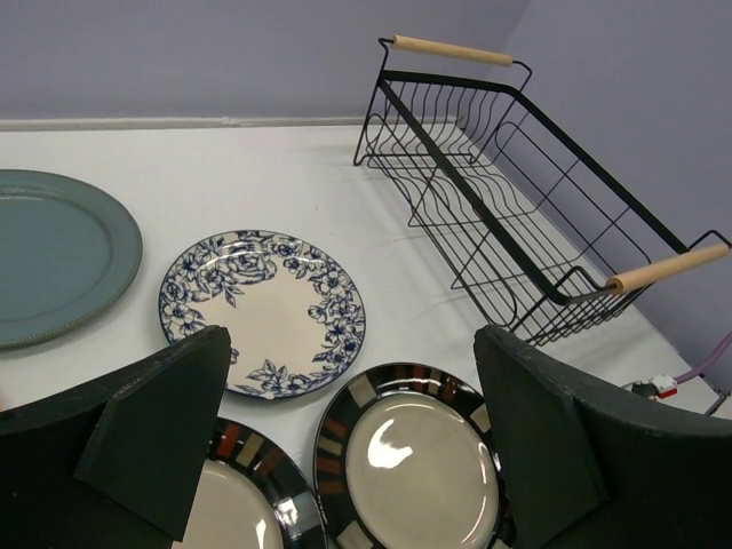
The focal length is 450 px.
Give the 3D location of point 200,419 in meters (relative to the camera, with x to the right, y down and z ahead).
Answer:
(-0.046, 0.038, 0.123)

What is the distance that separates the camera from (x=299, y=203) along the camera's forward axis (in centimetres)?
62.7

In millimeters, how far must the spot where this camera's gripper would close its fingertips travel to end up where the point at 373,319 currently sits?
391

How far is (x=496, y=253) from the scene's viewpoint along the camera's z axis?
0.713m

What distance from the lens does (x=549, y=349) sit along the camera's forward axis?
2.016ft

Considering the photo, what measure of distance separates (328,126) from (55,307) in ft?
1.736

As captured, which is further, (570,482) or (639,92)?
(639,92)

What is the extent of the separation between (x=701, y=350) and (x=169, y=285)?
820 mm

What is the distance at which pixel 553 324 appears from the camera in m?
0.641

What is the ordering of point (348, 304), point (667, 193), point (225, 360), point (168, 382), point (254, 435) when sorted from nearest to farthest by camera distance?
1. point (168, 382)
2. point (225, 360)
3. point (254, 435)
4. point (348, 304)
5. point (667, 193)

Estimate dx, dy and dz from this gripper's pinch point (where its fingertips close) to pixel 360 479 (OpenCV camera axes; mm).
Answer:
(-2, 167, 262)

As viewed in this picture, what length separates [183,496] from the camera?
0.112 meters

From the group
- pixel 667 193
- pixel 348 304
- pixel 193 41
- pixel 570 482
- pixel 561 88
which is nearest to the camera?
pixel 570 482

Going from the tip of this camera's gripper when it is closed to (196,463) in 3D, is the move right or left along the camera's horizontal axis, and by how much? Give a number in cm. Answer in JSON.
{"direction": "left", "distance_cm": 4.1}

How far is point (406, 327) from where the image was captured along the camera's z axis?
0.549m

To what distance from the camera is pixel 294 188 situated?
645 millimetres

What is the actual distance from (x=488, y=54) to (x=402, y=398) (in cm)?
58.1

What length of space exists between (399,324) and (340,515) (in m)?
0.235

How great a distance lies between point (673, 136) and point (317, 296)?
633 millimetres

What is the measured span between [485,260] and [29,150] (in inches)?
23.71

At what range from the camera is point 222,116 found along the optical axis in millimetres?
709

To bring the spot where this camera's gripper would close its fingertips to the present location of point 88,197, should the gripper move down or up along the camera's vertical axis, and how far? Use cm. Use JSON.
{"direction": "up", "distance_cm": 10.8}

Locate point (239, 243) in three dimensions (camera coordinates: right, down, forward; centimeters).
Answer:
(-15.1, -4.5, 52.1)

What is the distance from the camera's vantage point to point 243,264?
0.513m

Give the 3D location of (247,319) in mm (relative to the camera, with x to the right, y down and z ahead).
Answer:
(-128, 40, 470)

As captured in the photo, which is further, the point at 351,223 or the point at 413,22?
the point at 413,22

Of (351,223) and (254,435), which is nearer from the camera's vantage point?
(254,435)
